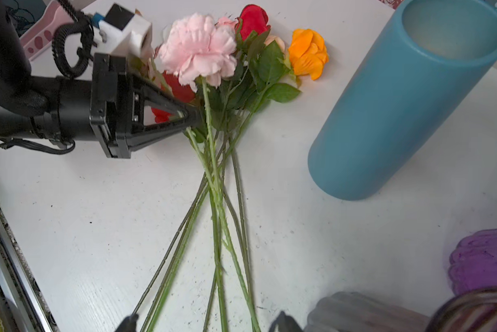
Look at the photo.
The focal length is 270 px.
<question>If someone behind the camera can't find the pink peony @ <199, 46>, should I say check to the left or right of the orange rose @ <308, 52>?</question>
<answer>left</answer>
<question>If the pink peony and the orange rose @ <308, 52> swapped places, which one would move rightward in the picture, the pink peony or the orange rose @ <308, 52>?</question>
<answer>the pink peony</answer>
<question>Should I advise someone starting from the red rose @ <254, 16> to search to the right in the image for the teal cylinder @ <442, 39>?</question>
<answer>yes</answer>
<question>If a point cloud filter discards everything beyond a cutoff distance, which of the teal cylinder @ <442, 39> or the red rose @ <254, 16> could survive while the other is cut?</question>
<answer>the teal cylinder</answer>
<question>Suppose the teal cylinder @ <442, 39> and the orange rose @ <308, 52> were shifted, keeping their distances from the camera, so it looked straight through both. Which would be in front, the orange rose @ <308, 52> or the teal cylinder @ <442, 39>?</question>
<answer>the teal cylinder</answer>
